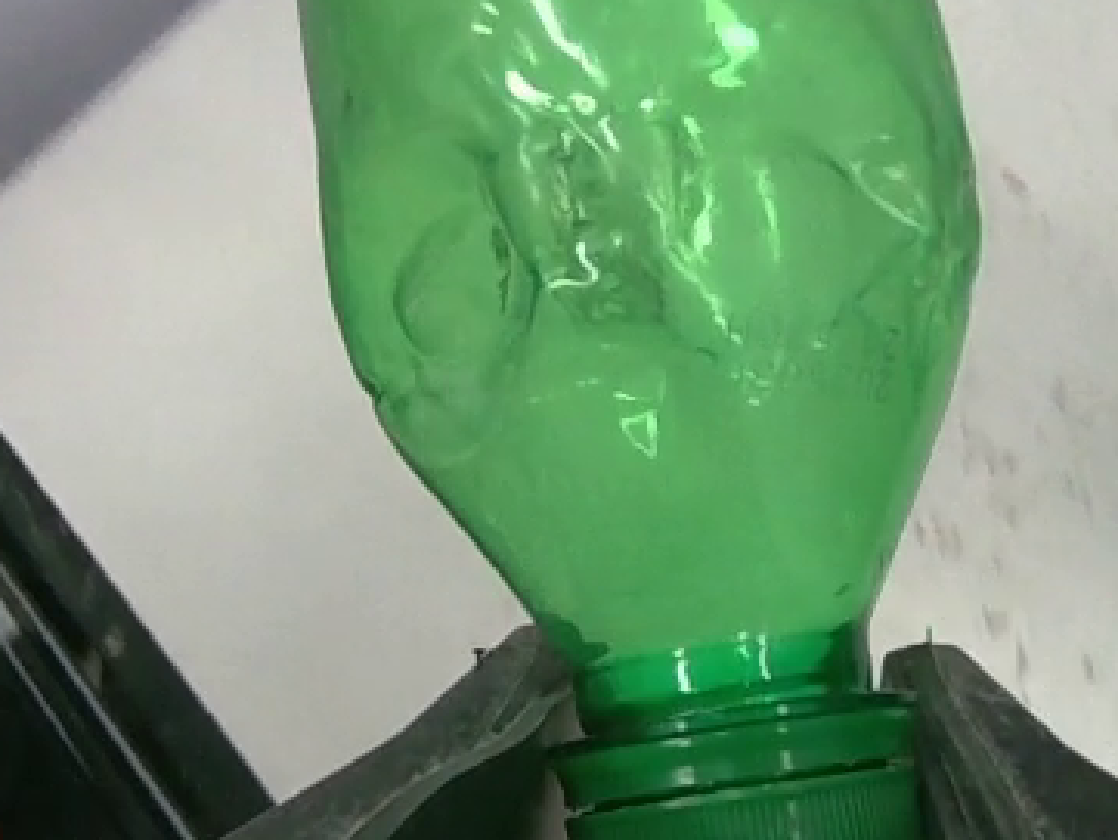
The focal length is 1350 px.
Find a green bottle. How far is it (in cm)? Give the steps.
Location: (648, 150)
Opposite edges: (356, 371), (968, 303)
Size in the image = √((968 − 356)² + (371 − 303)²) = 616 px
Physical size ≈ 5.7 cm
Distance = focal length × physical size ÷ size in the image = 1350 × 5.7 ÷ 616 = 12.5 cm
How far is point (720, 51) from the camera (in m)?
0.12
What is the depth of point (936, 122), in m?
0.12
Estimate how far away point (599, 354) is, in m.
0.12
